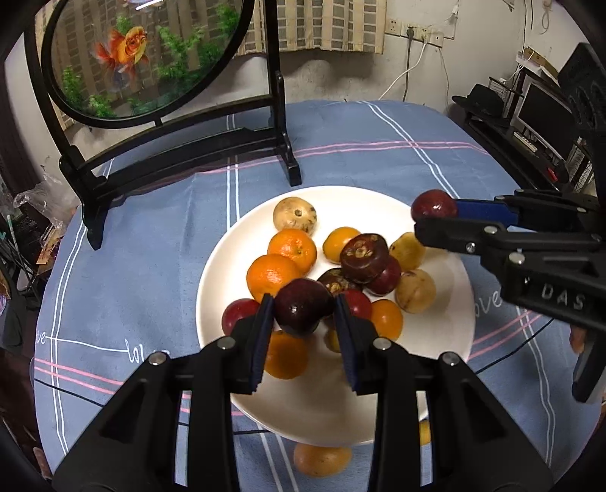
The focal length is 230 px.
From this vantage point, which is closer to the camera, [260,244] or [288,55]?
[260,244]

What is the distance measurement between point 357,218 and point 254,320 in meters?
0.191

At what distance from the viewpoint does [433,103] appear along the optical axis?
3.038ft

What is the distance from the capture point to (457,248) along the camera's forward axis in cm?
9.8

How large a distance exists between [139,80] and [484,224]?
365 mm

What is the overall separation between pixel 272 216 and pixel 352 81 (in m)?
0.914

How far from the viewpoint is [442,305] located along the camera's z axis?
193mm

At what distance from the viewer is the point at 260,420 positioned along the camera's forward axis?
0.125 metres

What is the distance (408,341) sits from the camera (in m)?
0.182

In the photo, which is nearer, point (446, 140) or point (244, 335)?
point (244, 335)

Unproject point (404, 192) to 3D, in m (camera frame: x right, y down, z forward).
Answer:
(0.138, -0.064, 0.290)

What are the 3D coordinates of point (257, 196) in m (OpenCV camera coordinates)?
(-0.061, -0.059, 0.306)

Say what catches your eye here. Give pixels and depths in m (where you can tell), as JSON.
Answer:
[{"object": "white plate", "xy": [450, 333], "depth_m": 0.170}, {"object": "dark purple plum", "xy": [303, 311], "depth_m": 0.108}, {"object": "blue striped tablecloth", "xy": [144, 242], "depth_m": 0.256}, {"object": "red plum", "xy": [434, 206], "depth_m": 0.120}, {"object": "tan fruit", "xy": [321, 459]}, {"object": "round goldfish screen", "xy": [140, 56]}]

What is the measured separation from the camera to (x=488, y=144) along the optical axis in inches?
29.10

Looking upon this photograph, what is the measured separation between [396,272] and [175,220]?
270mm

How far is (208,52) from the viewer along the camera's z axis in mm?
197

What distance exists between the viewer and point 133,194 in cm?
31.5

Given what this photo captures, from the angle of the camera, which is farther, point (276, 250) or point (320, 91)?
point (320, 91)
